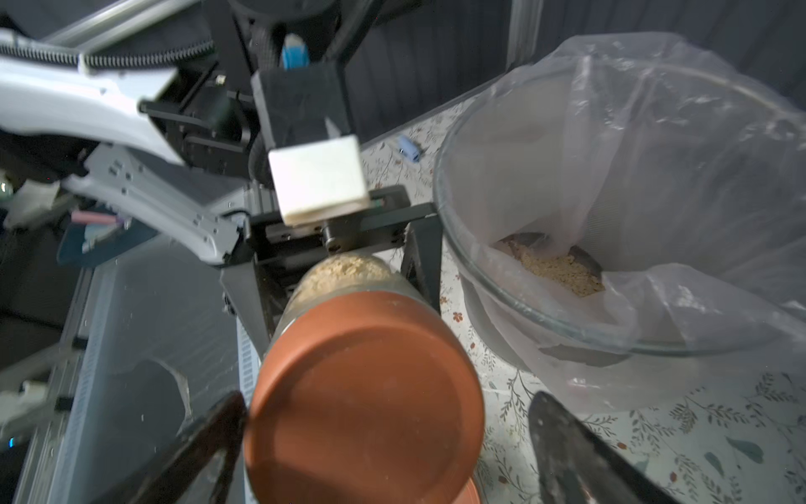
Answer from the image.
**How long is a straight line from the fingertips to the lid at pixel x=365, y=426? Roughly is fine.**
1 centimetre

